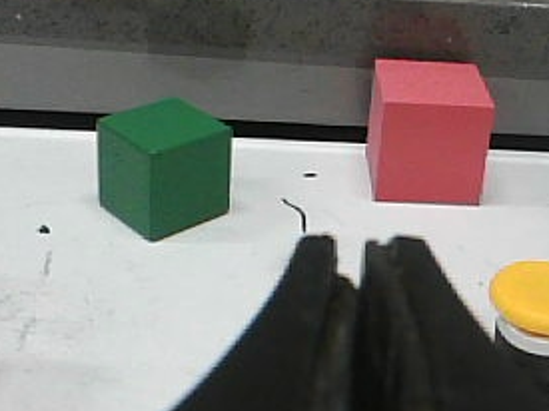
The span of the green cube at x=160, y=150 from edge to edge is 2.6 inches.
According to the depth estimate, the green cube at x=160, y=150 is 18.2 inches from the camera.
